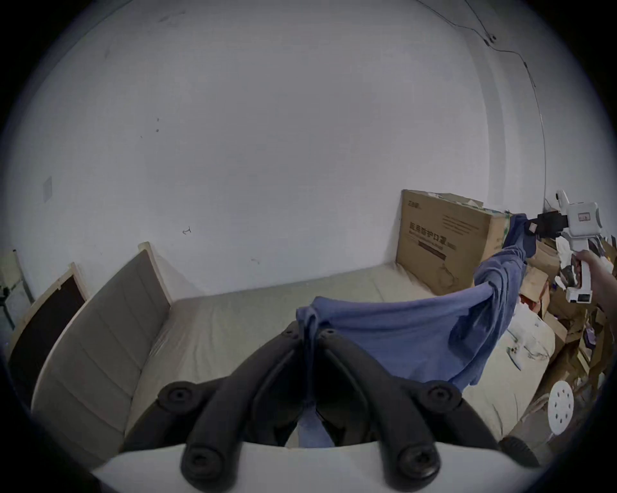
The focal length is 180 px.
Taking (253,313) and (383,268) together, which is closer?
(253,313)

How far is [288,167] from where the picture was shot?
82.2cm

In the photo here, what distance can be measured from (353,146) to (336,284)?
0.761 m

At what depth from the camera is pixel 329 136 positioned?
2.643 feet

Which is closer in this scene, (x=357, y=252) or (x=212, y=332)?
(x=212, y=332)

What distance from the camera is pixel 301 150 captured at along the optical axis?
31.73 inches

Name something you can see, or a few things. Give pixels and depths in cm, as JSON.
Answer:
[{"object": "bed", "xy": [234, 320], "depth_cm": 76.7}]

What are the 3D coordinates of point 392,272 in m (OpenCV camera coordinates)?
(0.527, 0.159, 1.064)

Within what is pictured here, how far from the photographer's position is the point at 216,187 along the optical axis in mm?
771

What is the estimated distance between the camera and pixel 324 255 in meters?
1.050

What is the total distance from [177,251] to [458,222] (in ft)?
4.665

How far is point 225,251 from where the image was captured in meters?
0.893

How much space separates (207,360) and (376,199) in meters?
1.160

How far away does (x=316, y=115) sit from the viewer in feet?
2.450

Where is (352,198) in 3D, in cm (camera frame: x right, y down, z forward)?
(24.1, -26.9, 96.4)

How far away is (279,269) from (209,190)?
556mm

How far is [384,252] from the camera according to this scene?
116.3 cm

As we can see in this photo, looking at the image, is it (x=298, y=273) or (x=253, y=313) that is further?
(x=298, y=273)
